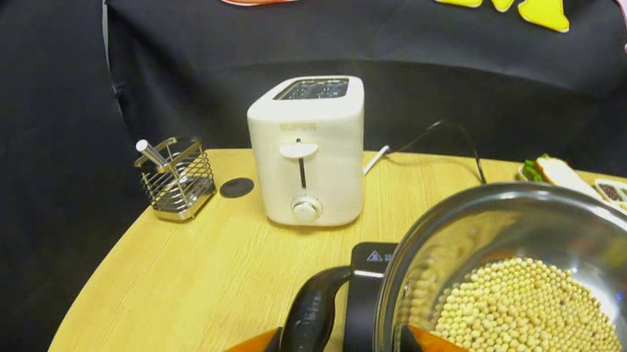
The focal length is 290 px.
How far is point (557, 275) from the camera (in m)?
0.198
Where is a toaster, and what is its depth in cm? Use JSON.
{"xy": [305, 117], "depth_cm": 23.9}
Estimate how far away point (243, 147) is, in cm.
55.3
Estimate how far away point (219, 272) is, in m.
0.271
